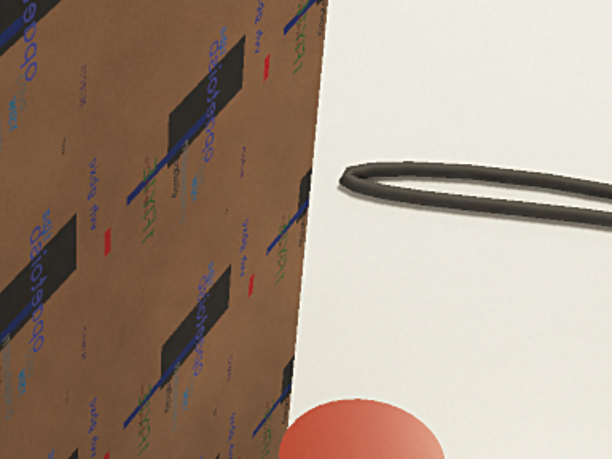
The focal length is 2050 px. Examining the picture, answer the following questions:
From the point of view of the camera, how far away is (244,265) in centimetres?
42.1

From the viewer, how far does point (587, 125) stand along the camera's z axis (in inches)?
26.75

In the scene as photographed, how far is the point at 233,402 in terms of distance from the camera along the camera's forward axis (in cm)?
44.8

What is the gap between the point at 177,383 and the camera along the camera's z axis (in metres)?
0.411

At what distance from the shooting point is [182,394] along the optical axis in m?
0.416

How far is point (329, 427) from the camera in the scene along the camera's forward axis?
372 mm

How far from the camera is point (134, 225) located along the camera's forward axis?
36.0 cm

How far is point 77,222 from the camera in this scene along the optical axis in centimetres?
33.7

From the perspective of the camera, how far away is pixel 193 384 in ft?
1.378
